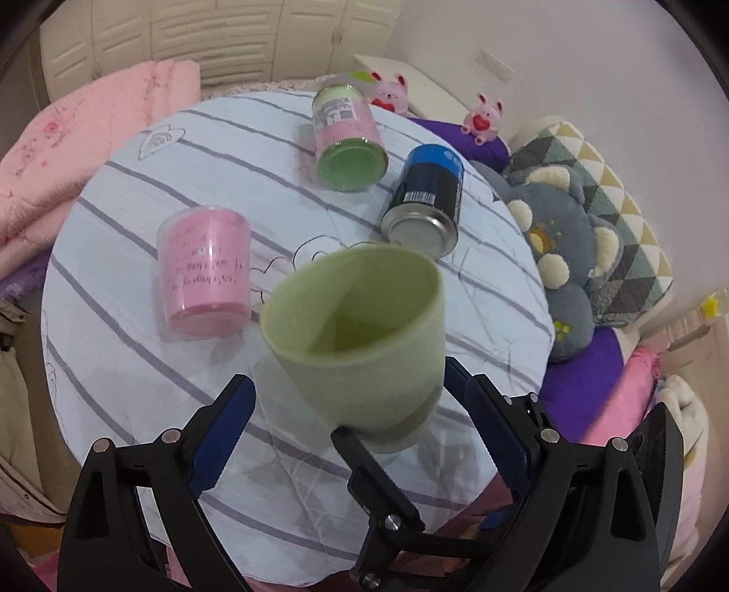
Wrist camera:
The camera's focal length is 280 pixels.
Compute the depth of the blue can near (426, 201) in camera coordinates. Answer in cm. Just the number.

20.0

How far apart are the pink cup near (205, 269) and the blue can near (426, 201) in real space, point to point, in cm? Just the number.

16.1

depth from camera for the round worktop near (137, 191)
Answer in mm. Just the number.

203

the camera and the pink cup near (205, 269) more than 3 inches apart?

yep

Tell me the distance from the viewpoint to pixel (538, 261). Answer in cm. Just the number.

63.1

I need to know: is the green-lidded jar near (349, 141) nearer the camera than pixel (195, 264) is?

nope

